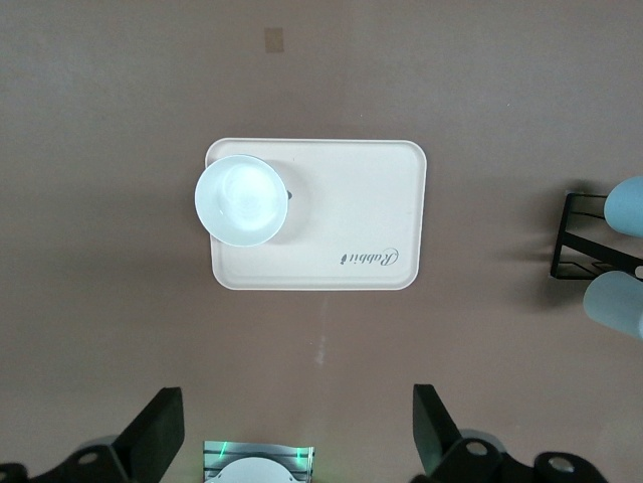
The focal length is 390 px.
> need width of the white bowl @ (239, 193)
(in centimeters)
12.0 cm
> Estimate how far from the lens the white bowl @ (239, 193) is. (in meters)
0.539 m
